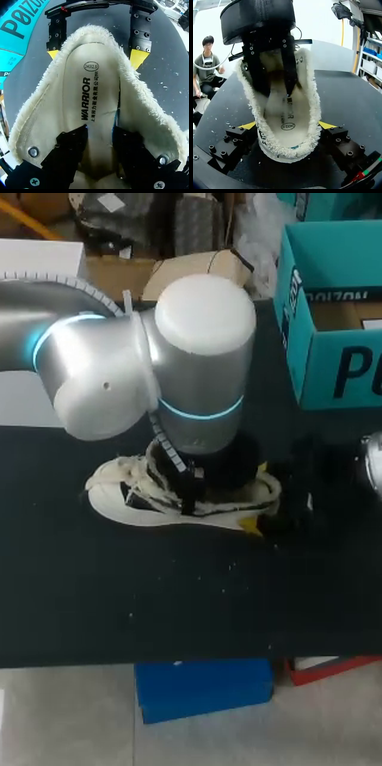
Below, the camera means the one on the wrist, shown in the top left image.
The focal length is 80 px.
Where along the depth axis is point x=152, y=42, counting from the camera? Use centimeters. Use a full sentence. The estimated depth of point x=152, y=42 from the camera is 9.3 centimeters.
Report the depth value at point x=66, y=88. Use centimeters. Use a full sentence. Relative to the camera, point x=66, y=88 sits at a depth of 10.2 centimeters.
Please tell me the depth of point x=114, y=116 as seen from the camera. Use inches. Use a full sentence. Point x=114, y=116 lies at roughly 3.8 inches from the camera.
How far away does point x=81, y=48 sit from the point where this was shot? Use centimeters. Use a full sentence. From where the picture was taken, point x=81, y=48 is about 9.4 centimeters away.
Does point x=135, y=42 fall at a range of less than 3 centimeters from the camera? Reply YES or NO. NO
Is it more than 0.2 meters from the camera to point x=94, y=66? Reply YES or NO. NO
